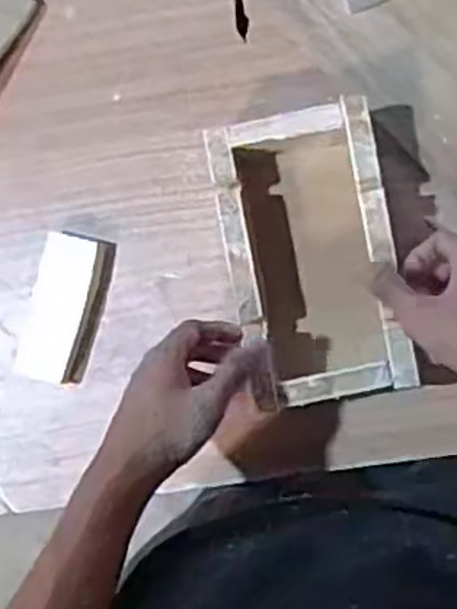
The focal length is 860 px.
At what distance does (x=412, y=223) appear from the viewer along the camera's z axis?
0.64 m

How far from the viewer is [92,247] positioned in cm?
66.7

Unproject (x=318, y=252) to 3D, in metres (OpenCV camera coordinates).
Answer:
(0.067, -0.039, 0.631)

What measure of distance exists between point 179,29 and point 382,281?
26.7cm

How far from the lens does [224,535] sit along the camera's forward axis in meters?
0.53

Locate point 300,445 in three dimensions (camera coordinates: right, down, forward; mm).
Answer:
(55, 107, 647)

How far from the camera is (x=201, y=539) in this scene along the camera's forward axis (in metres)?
0.53

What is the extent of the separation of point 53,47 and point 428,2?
0.955ft

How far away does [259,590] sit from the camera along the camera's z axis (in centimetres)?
44.6

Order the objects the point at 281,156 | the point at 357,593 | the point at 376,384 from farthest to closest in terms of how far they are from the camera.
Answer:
the point at 281,156, the point at 376,384, the point at 357,593

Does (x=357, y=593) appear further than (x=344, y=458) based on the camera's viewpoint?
No

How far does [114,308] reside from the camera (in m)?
0.67

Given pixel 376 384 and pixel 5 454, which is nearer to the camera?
pixel 376 384

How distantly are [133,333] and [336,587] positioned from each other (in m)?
0.30

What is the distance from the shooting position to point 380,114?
0.62 m

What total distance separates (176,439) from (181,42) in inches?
12.67

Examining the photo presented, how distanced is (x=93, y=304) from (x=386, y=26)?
0.30 m

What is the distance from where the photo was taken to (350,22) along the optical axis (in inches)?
25.16

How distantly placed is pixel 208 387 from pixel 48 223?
21.1 cm

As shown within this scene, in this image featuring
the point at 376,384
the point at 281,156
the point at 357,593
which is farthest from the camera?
the point at 281,156

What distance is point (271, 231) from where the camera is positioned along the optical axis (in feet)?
2.13

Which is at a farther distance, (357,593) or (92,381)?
(92,381)

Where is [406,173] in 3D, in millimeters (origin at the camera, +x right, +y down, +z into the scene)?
(134, -98, 635)
